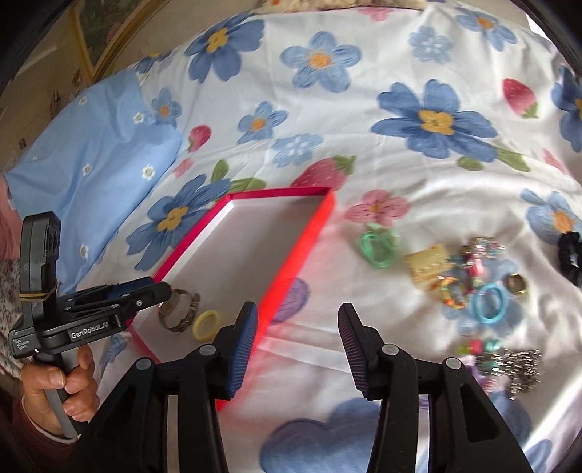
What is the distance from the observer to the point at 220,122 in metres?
0.562

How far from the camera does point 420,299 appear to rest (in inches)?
6.81

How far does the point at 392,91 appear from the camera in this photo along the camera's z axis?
37.3 centimetres

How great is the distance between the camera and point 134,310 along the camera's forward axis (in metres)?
0.150

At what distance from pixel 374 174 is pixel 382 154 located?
6.2 centimetres

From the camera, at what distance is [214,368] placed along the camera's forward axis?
0.232 ft

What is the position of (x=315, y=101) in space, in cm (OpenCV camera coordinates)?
(5.0, -35.3, 45.0)

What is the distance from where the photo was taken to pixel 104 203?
475 mm

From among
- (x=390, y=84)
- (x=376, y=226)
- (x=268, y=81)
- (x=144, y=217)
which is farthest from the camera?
(x=144, y=217)

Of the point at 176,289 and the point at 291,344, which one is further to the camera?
the point at 176,289

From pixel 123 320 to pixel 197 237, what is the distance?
0.243 meters

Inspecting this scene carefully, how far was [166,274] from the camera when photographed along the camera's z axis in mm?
307

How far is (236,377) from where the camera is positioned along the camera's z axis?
7.3 centimetres

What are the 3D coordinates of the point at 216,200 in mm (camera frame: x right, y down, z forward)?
(-156, -98, 417)

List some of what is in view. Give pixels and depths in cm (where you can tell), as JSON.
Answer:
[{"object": "yellow ring", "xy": [206, 325]}, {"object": "light blue pillow", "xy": [91, 174]}, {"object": "metal wristwatch", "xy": [180, 309], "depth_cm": 25.8}, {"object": "black scrunchie", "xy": [571, 258]}, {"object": "green ring", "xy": [377, 247]}, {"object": "gold ring", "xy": [517, 284]}]

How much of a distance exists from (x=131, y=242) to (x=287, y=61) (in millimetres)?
570

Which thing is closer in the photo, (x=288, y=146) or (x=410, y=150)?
(x=410, y=150)

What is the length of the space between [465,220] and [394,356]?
0.727ft
